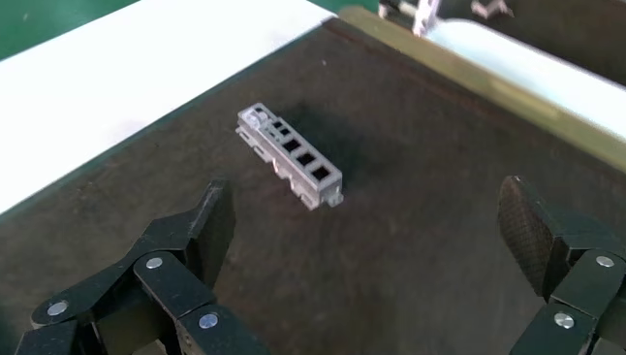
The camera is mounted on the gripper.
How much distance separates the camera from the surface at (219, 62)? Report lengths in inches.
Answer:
23.0
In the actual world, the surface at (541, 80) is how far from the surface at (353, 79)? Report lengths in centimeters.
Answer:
26.8
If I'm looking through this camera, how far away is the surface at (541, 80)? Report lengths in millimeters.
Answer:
530
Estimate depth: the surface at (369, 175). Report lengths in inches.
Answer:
14.9
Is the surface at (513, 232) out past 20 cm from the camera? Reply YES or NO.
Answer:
NO.
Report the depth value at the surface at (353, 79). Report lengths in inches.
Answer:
17.8
